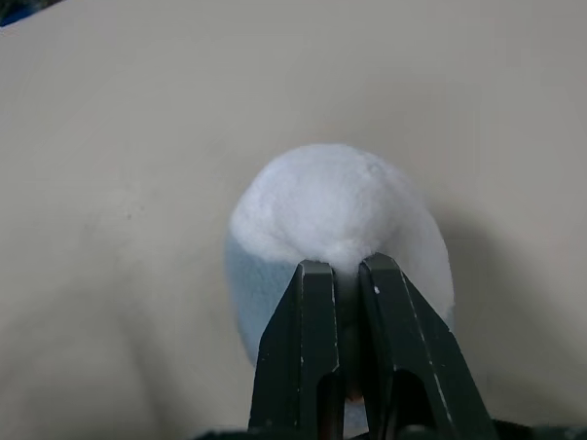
> Measure how far the spot at pixel 448,297 and the white ball at 335,209 are from each other. Use a full sentence.
The distance from the spot at pixel 448,297 to the white ball at 335,209 is 4.6 cm.
> Tell me if the spot at pixel 376,437 is beyond 10 cm from the camera. Return a boolean.
False
> Is the spot at pixel 448,297 in front of the spot at pixel 356,298, as seen from the camera? Return a boolean.
False
> how far the spot at pixel 69,340 from the spot at pixel 154,272
Use a full sentence.
The spot at pixel 154,272 lies at a distance from the spot at pixel 69,340 of about 5.8 cm.
